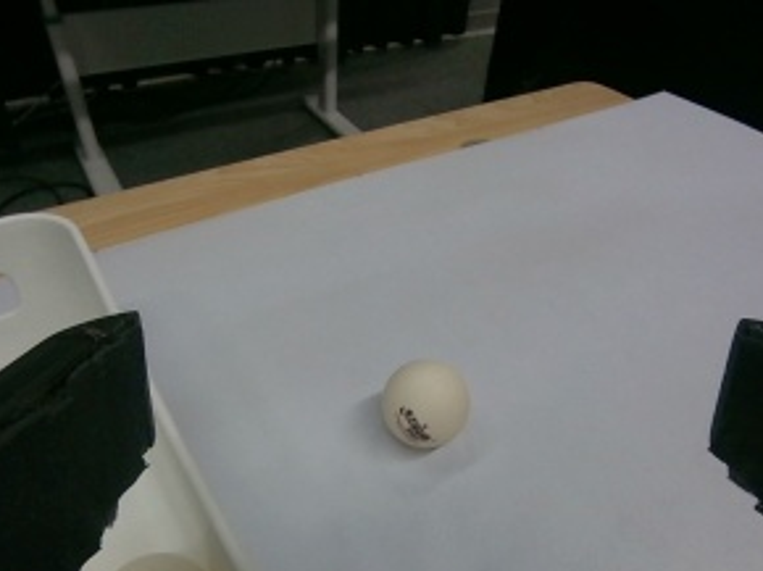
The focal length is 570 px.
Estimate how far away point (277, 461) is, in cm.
25.7
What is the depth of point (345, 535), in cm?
23.5
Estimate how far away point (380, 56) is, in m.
2.402
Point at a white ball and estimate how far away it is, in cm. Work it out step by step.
Location: (424, 403)
Endpoints: (380, 405), (469, 405)
Span in the image = 469 - 380 = 89 px
Physical span ≈ 4.0 cm
Depth = focal length * physical span / span in the image = 570 * 4.0 / 89 = 25.6 cm
